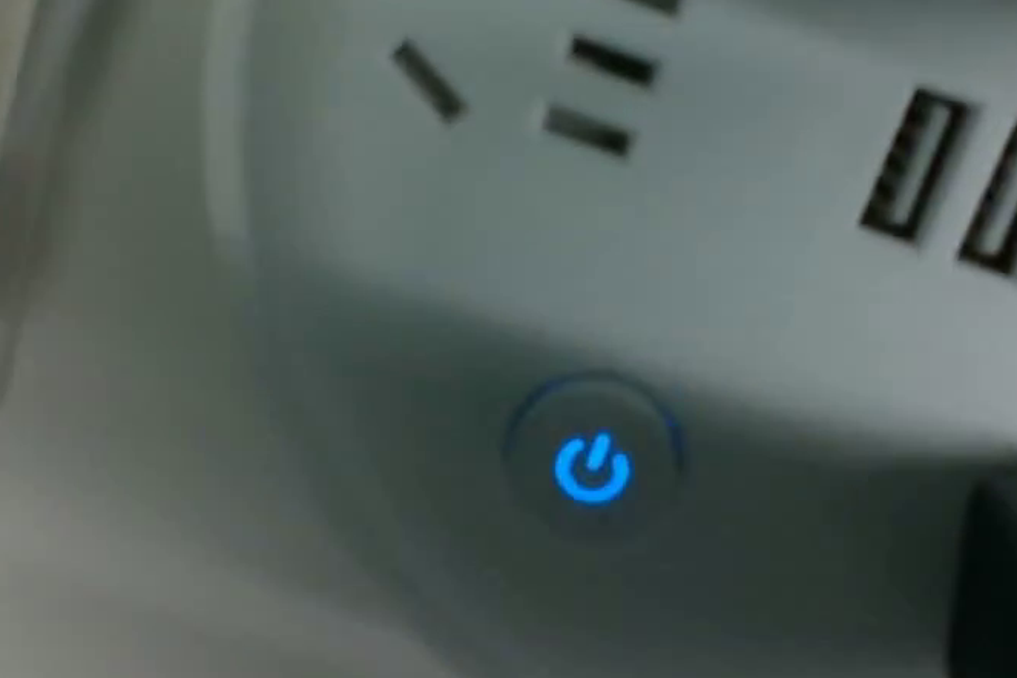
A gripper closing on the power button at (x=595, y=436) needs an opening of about 16 mm.
